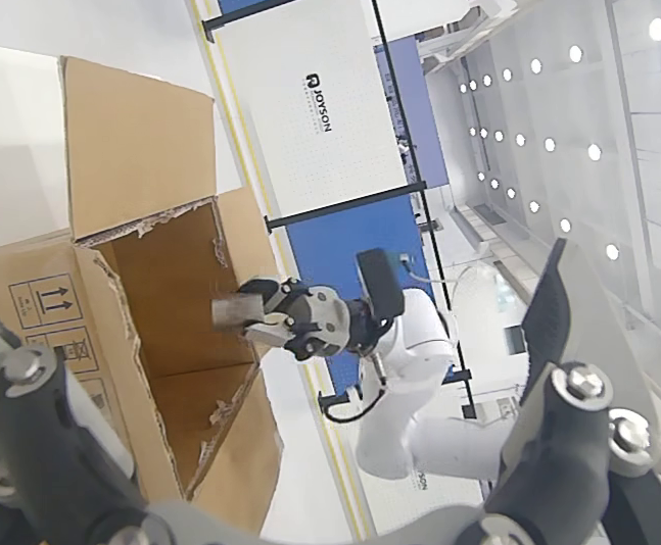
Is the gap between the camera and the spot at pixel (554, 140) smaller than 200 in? no
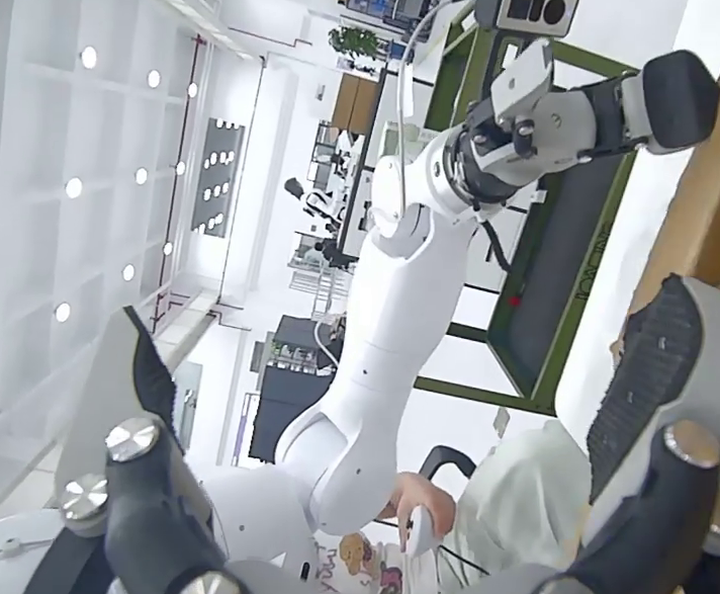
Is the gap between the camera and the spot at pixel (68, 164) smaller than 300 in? yes
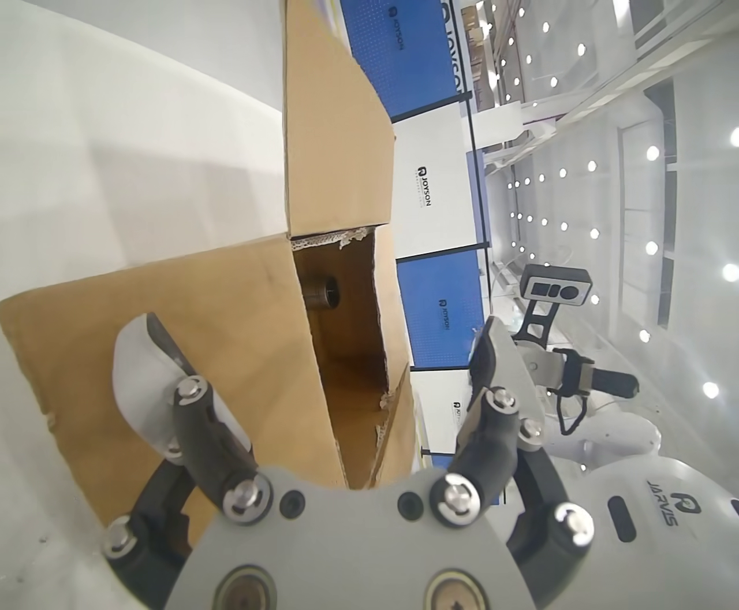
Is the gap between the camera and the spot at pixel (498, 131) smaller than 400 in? yes
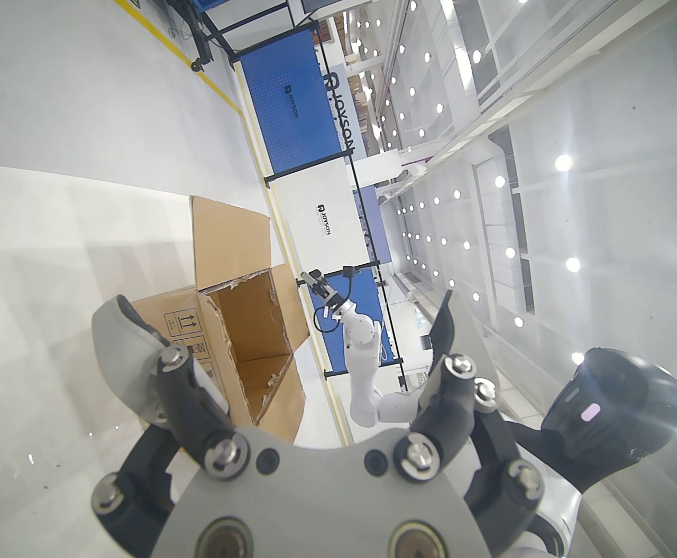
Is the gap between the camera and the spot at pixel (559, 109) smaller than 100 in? no
